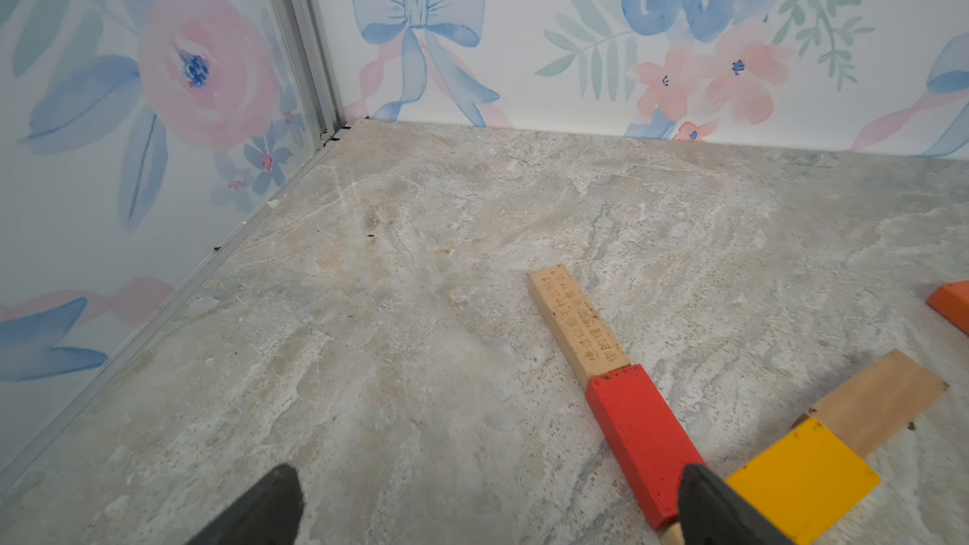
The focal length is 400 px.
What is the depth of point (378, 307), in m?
0.249
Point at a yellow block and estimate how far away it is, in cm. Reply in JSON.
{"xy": [803, 477], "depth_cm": 15.9}
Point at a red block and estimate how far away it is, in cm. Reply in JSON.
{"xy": [638, 434], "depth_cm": 17.3}
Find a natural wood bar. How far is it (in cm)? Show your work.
Pixel: (576, 324)
Edge pixels: (553, 334), (595, 310)
Span in pixels = sqrt((595 - 553)**2 + (334 - 310)**2) = 48 px
Actual span ~ 2.7 cm
Distance from the camera = focal length * actual span / span in pixels = 400 * 2.7 / 48 = 22.5 cm
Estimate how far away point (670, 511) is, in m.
0.152
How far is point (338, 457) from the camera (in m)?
0.184
